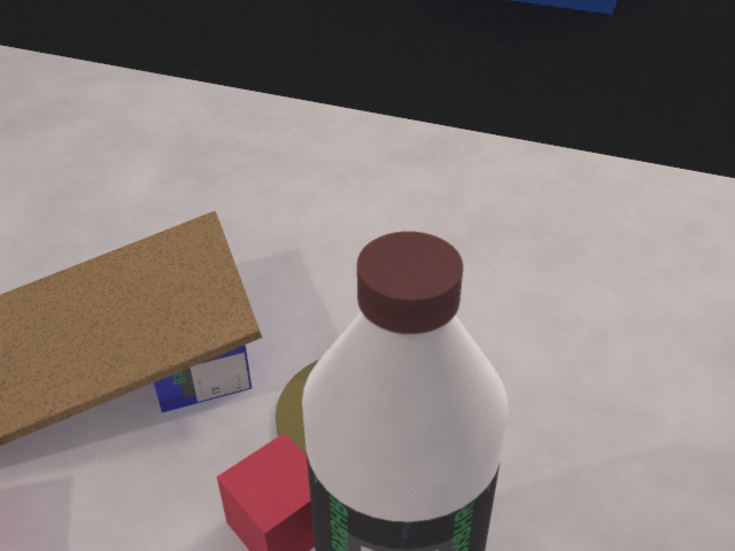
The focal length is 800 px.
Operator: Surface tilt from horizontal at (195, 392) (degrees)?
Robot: 90°.
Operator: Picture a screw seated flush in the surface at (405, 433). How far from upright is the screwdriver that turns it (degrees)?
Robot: 61°.
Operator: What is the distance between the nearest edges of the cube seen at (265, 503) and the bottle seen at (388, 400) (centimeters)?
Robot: 0.9 centimeters.
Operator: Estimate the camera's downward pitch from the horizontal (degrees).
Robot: 41°.
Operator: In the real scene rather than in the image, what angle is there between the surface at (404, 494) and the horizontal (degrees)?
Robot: 90°.
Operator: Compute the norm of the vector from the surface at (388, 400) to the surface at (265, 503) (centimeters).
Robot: 13.7 centimeters.
